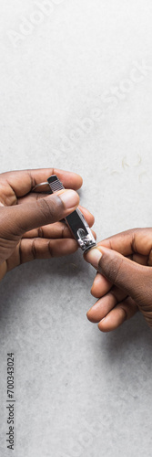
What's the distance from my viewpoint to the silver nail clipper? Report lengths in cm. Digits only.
59.9

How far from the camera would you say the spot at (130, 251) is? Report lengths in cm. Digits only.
61.6

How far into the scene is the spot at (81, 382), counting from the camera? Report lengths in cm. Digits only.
63.3

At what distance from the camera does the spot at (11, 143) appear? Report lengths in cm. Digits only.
65.4

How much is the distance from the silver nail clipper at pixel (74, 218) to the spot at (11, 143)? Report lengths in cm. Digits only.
11.6

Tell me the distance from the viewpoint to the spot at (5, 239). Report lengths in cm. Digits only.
57.0

